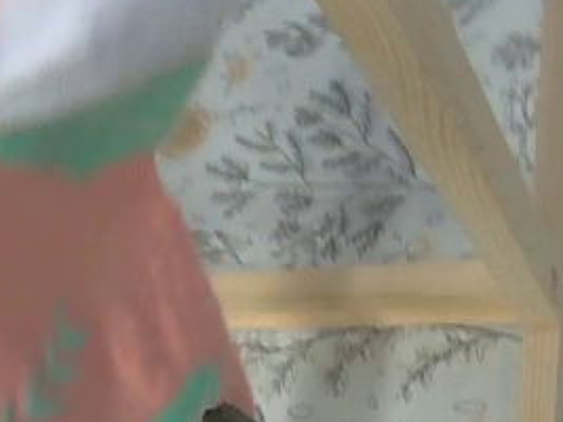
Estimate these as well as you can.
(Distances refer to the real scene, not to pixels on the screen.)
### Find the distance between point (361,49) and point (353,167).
22.8 centimeters

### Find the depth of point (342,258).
40.3 centimeters

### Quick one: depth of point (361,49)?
19.1 centimeters

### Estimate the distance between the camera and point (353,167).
41.9 centimeters

